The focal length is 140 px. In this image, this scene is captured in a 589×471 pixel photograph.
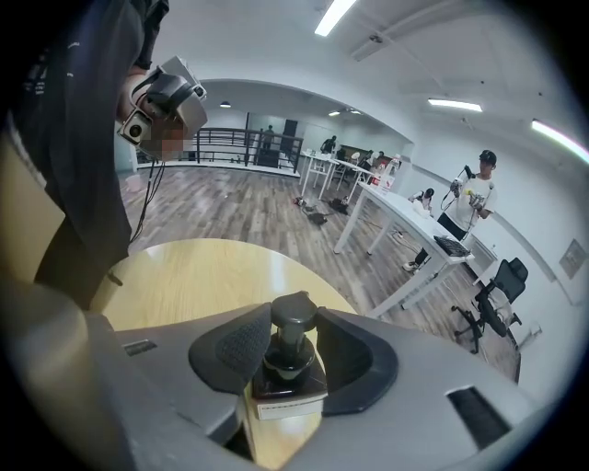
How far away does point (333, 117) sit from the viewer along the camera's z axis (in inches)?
230.95

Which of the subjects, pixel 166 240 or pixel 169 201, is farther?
pixel 169 201

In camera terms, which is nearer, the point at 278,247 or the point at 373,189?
the point at 373,189

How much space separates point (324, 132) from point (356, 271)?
751.0 cm

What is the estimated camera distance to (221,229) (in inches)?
64.58

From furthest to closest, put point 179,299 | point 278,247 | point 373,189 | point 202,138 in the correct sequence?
1. point 202,138
2. point 278,247
3. point 373,189
4. point 179,299

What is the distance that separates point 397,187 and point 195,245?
6.715 metres

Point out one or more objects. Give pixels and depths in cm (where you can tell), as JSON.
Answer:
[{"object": "round yellow table", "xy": [212, 272], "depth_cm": 29.0}, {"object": "small dark bottle", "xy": [288, 375]}]

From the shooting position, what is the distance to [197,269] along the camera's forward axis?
0.284m

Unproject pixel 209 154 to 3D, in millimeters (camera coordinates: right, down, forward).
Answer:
(-2627, -2564, 3725)

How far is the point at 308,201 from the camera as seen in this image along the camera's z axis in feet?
9.247

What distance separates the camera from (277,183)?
10.929 ft

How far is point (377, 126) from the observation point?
501.9 centimetres

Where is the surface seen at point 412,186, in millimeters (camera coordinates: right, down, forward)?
(4684, -1867, 4270)

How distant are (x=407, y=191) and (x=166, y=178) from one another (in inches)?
309.75

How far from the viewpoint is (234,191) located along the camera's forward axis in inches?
99.87

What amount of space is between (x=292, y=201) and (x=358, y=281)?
1886mm

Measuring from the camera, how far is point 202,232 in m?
1.525
